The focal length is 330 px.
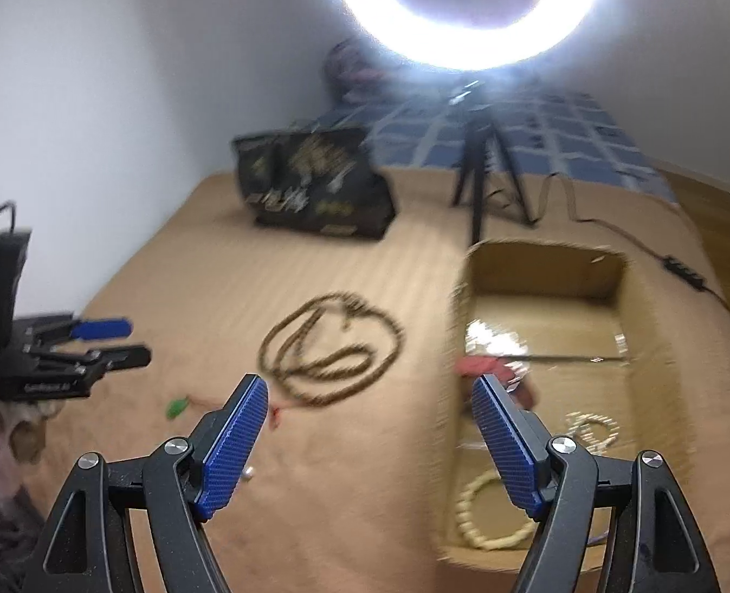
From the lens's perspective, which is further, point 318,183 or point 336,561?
point 318,183

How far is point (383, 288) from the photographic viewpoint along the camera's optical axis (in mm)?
358

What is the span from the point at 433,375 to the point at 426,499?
0.106m

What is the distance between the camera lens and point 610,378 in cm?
22.3

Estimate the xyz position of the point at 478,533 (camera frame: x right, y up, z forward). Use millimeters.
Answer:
(74, -157, 170)

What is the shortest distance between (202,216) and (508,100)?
959 mm

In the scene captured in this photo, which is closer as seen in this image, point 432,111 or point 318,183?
point 318,183

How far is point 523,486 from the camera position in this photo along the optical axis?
6.5cm

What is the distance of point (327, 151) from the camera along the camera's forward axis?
1.229 feet

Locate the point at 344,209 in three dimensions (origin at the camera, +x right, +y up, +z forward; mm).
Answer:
(-26, 108, 404)

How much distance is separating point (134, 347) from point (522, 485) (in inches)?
9.73

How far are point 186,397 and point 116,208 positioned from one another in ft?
1.430

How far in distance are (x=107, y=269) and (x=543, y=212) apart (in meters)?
0.747

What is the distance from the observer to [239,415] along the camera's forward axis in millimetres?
89

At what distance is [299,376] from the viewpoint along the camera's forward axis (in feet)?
0.965

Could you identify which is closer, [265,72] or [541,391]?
[541,391]

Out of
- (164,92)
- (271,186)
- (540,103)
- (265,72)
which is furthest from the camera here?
(540,103)

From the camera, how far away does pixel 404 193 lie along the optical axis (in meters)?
0.497

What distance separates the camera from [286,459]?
24.0cm

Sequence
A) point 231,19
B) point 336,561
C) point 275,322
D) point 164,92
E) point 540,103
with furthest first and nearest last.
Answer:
point 540,103 > point 231,19 > point 164,92 > point 275,322 > point 336,561

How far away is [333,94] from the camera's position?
106.9 cm

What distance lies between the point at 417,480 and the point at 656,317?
0.228 meters

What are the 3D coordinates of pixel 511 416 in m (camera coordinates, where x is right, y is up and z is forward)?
(0.042, -0.035, 0.085)
